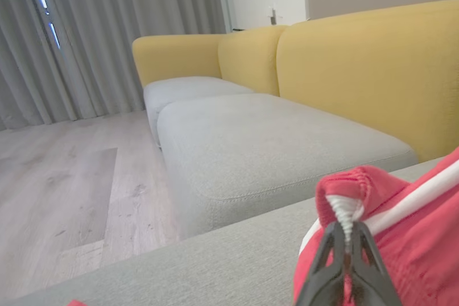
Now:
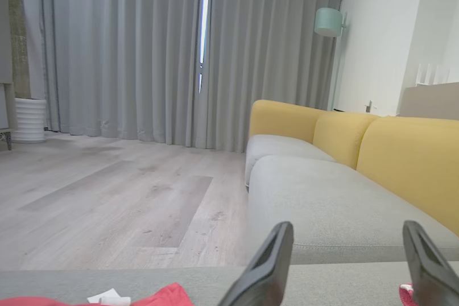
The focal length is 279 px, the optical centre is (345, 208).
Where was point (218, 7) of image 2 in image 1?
out of view
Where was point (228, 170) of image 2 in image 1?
[134, 135]
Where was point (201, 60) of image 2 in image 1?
[44, 4]
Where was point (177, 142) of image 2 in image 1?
[59, 118]
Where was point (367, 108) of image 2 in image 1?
[272, 19]
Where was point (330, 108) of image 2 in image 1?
[228, 29]
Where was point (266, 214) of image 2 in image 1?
[185, 173]
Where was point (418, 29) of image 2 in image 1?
out of view
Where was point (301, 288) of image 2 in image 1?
[245, 250]
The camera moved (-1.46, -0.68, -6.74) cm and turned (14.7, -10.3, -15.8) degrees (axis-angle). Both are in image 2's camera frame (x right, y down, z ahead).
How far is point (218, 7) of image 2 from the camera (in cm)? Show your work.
In image 1: out of view, so can't triangulate
Depth: about 286.7 cm
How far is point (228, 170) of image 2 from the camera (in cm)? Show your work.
In image 1: (134, 135)
Lens distortion: too large to triangulate
Depth: about 239.3 cm
